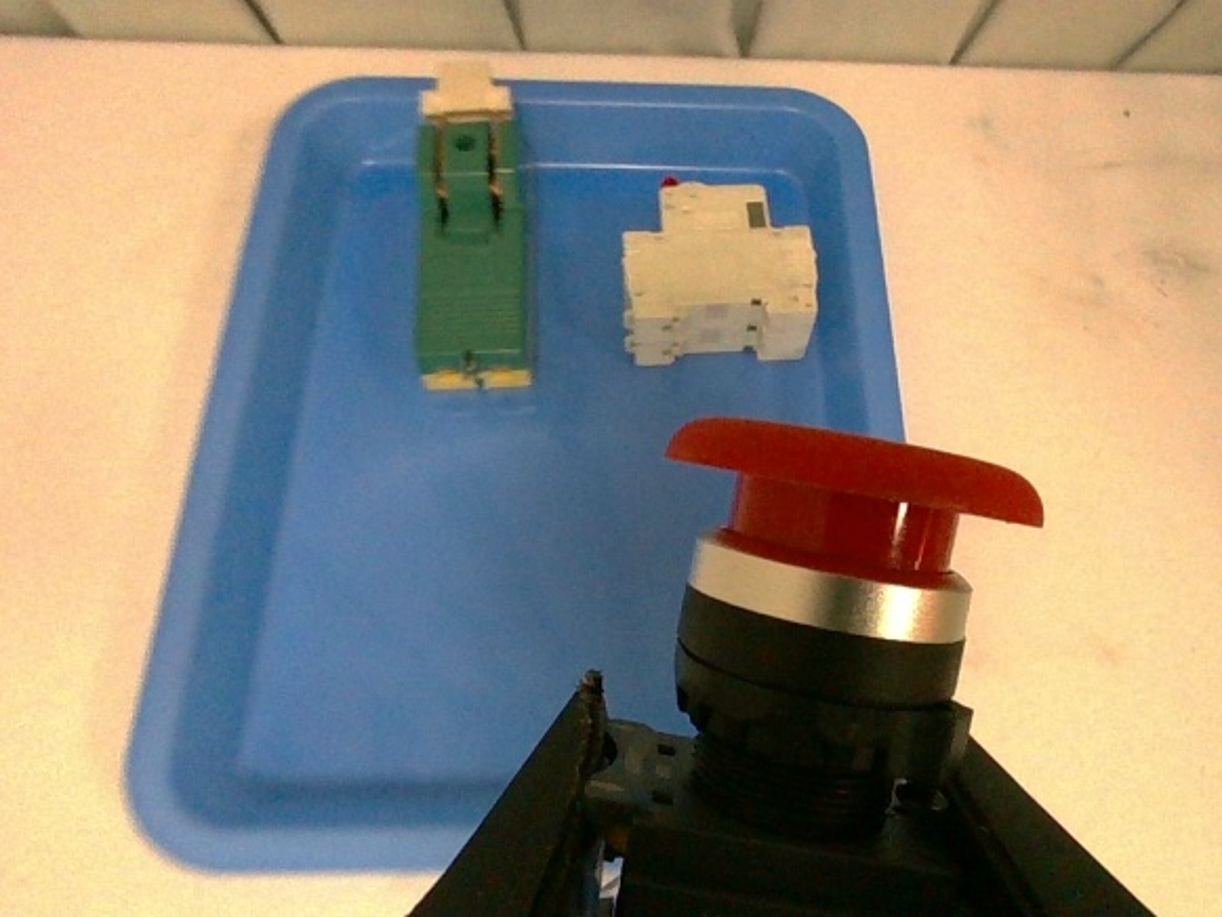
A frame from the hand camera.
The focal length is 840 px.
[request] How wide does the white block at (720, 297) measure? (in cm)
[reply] 7.7 centimeters.
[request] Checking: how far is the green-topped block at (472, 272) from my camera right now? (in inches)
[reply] 13.2 inches.
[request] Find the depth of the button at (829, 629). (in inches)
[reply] 3.0 inches.
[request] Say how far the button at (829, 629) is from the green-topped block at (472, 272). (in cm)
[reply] 29.6 centimeters.
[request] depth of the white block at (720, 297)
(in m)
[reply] 0.327 meters.
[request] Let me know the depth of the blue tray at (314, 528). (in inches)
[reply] 12.7 inches.
